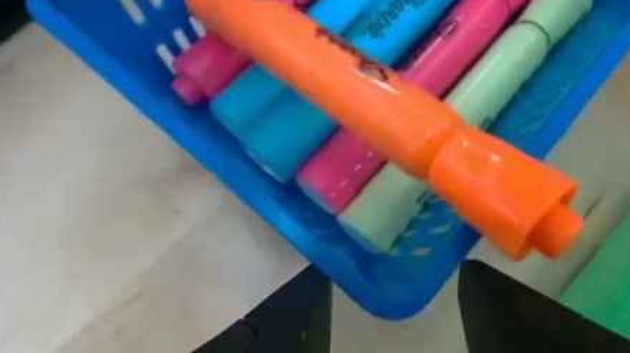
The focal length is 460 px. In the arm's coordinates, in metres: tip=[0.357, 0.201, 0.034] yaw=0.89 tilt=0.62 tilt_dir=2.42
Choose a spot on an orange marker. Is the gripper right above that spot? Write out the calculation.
Orange marker: at (369, 106)
Where the gripper would land: (400, 284)
Offset right in the picture ≈ -0.008 m
Offset up in the picture ≈ 0.036 m
Picture right, in the arm's axes = (cos(yaw), sin(yaw)) = (cos(0.89), sin(0.89)) = (0.629, 0.777)
Picture up, in the arm's axes = (-sin(yaw), cos(yaw)) = (-0.777, 0.629)
Move = offset right * picture right + offset up * picture up = -0.008 * (0.629, 0.777) + 0.036 * (-0.777, 0.629) = (-0.033, 0.016) m
New position = tip + move = (0.357, 0.201) + (-0.033, 0.016) = (0.324, 0.217) m
Length of the move = sqrt((-0.033)^2 + 0.016^2) = 0.037 m
Lined up (within 0.02 m)? 0.037 >= 0.02, so no
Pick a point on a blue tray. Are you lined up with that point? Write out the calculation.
Blue tray: at (86, 14)
Where the gripper would land: (400, 284)
Offset right in the picture ≈ -0.078 m
Offset up in the picture ≈ 0.067 m
Picture right, in the arm's axes = (cos(yaw), sin(yaw)) = (cos(0.89), sin(0.89)) = (0.629, 0.777)
Picture up, in the arm's axes = (-sin(yaw), cos(yaw)) = (-0.777, 0.629)
Move = offset right * picture right + offset up * picture up = -0.078 * (0.629, 0.777) + 0.067 * (-0.777, 0.629) = (-0.101, -0.018) m
New position = tip + move = (0.357, 0.201) + (-0.101, -0.018) = (0.256, 0.183) m
Length of the move = sqrt((-0.101)^2 + (-0.018)^2) = 0.103 m
Lined up (within 0.02 m)? 0.103 >= 0.02, so no
